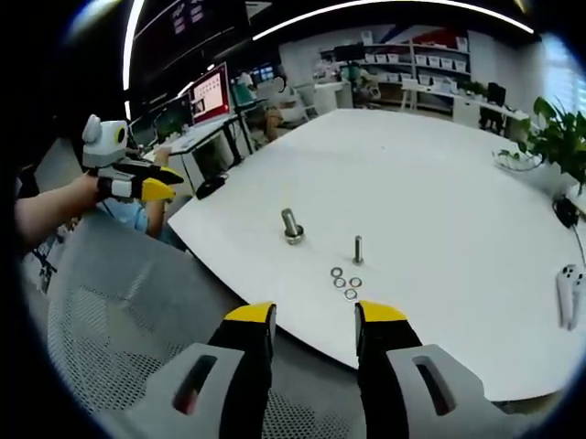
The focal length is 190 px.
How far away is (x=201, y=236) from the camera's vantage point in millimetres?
422

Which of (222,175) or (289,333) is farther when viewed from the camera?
(222,175)

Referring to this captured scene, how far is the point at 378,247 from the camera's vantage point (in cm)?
31.0

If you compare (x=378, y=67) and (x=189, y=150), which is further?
(x=378, y=67)

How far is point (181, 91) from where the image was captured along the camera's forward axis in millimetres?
3580

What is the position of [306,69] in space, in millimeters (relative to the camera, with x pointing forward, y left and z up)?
(4297, 51, 4215)

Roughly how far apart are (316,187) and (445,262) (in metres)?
0.337

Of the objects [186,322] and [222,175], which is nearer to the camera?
[186,322]

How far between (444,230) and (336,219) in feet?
0.714

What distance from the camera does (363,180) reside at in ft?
1.513

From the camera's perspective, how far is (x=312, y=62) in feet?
13.333

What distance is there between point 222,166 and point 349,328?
2.323 m

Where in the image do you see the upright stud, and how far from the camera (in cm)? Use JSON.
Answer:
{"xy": [358, 249], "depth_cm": 27.1}

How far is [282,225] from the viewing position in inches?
15.57

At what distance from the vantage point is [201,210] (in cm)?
51.2

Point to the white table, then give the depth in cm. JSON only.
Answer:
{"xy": [439, 202], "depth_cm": 35.3}

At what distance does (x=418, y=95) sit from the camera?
3.463 m

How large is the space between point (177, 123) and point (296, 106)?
1.886m

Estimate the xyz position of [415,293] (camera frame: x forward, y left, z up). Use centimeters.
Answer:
(23.4, -15.5, -10.8)
